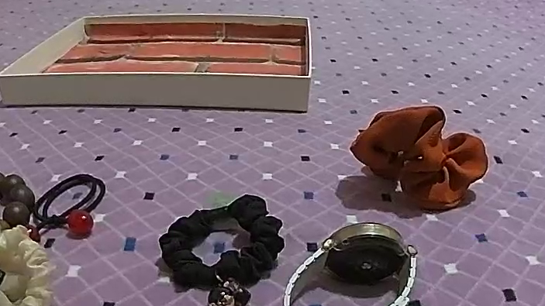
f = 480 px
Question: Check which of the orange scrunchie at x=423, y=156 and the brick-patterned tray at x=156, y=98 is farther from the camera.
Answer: the brick-patterned tray

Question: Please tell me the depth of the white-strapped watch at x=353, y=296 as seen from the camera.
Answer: 24.6 centimeters

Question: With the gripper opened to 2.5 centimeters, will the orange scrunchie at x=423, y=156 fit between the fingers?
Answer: no

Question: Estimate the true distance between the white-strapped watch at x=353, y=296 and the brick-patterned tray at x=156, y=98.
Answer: 28.9 centimeters

